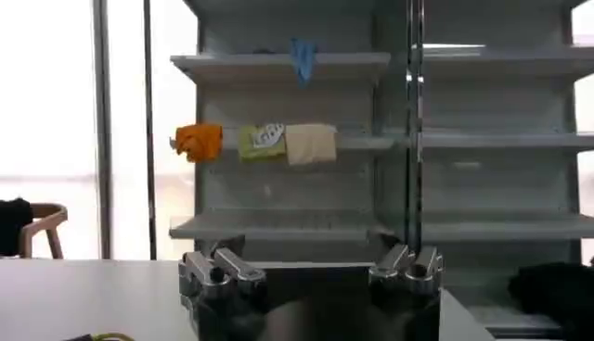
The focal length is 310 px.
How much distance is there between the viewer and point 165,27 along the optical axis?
1790 mm

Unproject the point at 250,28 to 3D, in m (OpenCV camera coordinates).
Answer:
(-0.263, -0.770, 1.591)

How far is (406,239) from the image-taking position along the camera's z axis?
111.4 cm

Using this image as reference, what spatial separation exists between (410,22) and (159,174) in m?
1.54

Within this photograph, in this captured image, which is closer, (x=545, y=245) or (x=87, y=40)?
(x=545, y=245)

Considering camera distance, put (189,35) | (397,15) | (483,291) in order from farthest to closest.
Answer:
(189,35) → (483,291) → (397,15)

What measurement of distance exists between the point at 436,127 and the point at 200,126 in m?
1.14

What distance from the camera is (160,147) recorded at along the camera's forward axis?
71.91 inches

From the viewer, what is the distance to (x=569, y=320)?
1017 mm

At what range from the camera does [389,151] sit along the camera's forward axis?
4.266ft

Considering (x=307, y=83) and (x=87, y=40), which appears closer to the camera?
(x=307, y=83)

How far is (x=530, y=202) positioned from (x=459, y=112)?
58.0 centimetres

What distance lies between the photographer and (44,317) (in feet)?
1.46

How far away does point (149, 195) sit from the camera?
113.7cm

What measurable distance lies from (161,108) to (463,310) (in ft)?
6.01

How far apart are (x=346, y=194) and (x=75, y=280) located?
46.98 inches

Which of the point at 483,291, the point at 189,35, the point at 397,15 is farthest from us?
the point at 189,35

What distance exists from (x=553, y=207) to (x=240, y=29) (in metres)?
1.84

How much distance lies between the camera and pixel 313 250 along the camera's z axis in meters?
1.55

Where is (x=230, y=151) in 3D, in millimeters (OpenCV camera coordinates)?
(-283, -100, 1241)

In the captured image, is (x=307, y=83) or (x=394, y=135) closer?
(x=394, y=135)

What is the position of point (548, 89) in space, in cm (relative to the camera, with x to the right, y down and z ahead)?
(123.9, -43.4, 151.6)

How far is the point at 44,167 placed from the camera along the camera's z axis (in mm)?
1920
